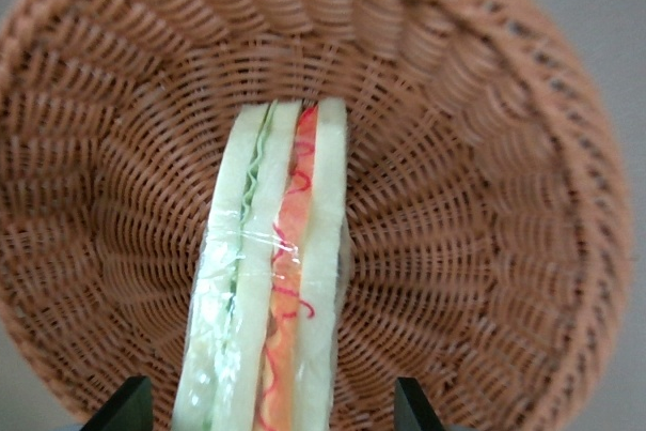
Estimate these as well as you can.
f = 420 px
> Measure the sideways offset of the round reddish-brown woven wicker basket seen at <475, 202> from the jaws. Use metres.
That's 0.092 metres to the right.
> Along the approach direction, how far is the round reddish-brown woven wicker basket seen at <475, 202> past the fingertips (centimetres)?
The round reddish-brown woven wicker basket seen at <475, 202> is 4.3 centimetres ahead.
